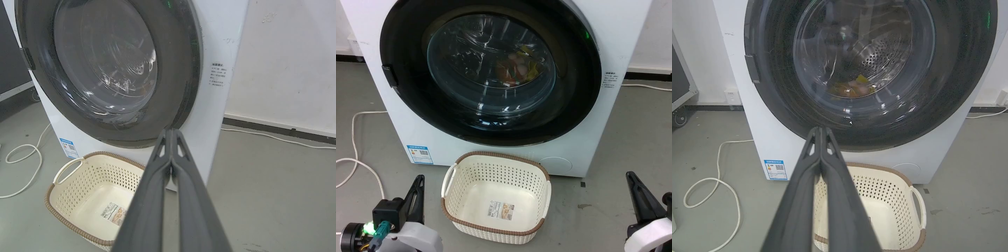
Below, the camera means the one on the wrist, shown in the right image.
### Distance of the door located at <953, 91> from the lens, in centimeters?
About 39.1 centimeters

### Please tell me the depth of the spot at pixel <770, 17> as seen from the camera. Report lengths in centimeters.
About 31.1 centimeters

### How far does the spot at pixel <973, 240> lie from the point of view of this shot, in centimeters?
About 54.0 centimeters

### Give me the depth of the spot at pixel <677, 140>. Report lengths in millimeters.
About 846 millimeters

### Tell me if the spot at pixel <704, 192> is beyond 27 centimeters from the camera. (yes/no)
Yes

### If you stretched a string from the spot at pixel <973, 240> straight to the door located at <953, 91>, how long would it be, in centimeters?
About 47.9 centimeters

